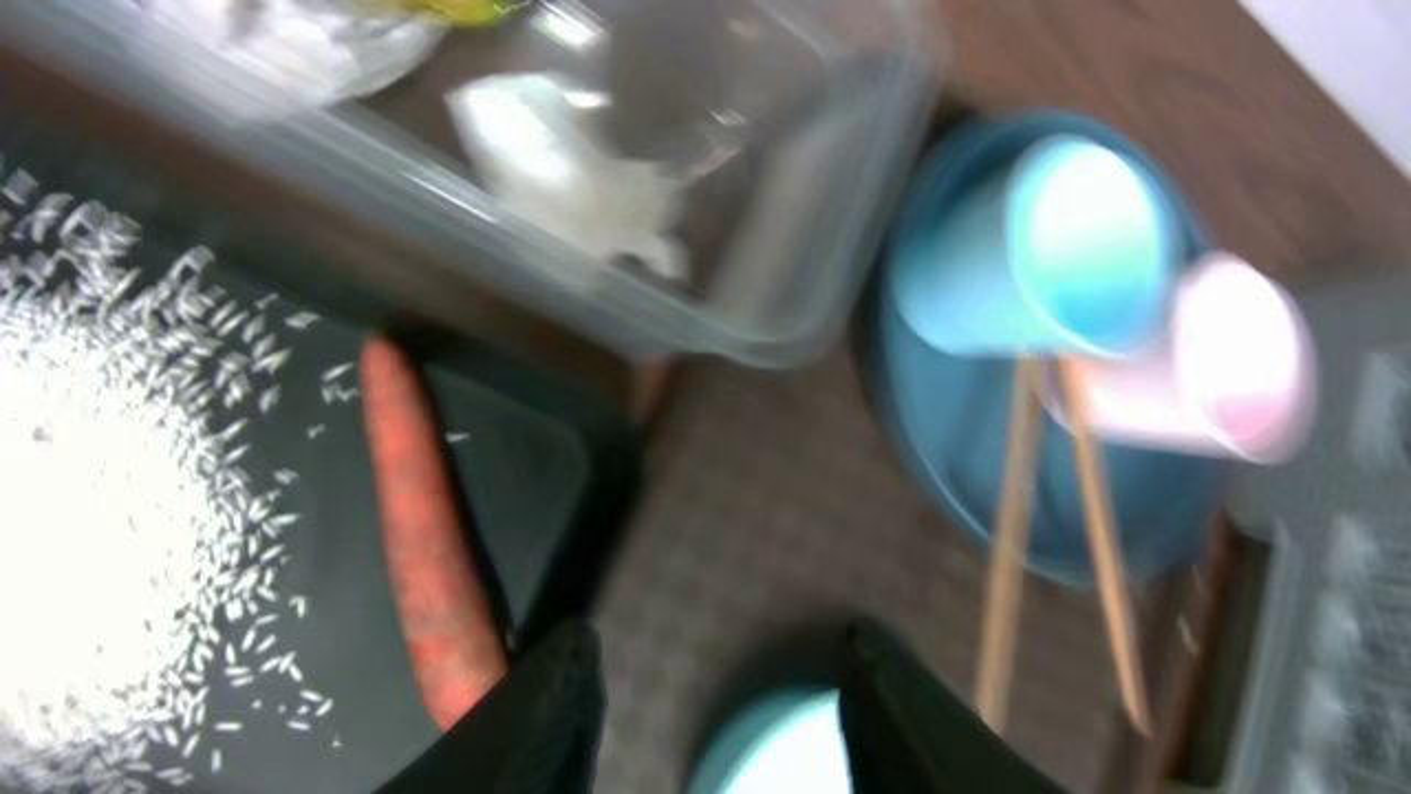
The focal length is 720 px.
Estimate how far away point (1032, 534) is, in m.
0.324
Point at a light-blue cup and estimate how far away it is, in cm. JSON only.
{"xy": [1085, 232], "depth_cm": 27.8}
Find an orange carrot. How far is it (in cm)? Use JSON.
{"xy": [444, 605], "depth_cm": 22.5}
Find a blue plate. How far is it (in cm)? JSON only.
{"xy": [938, 393], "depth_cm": 33.0}
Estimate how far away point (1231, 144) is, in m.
0.440
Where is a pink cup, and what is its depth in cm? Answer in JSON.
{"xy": [1213, 395], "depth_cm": 28.7}
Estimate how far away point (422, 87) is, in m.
0.253
